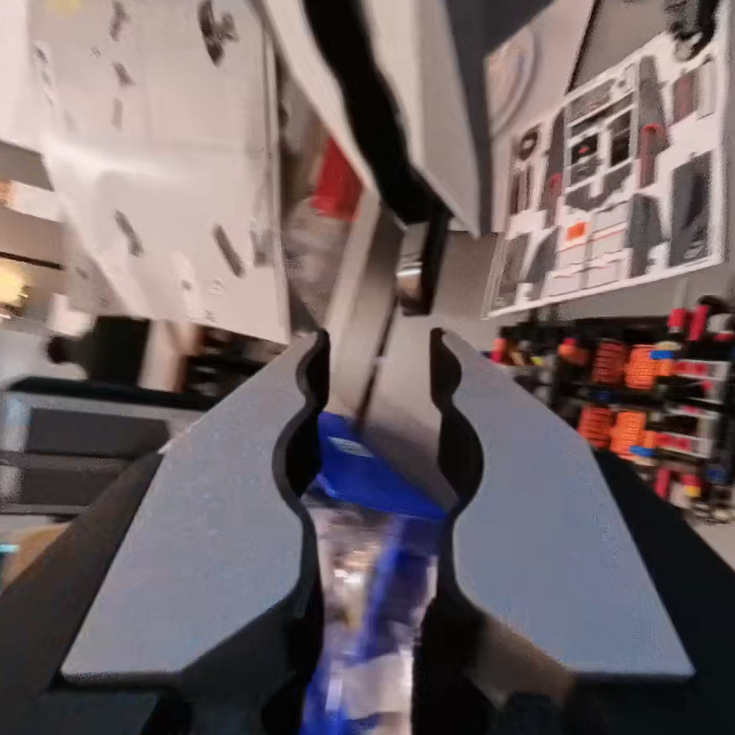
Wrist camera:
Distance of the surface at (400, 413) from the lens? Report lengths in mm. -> 524 mm or so.
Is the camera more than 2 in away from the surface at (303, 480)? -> yes
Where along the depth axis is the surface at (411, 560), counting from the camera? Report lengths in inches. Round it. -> Its depth is about 16 in.
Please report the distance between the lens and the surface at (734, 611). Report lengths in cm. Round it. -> 7 cm.
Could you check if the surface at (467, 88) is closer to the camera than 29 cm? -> yes
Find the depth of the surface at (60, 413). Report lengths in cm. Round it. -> Close to 69 cm.
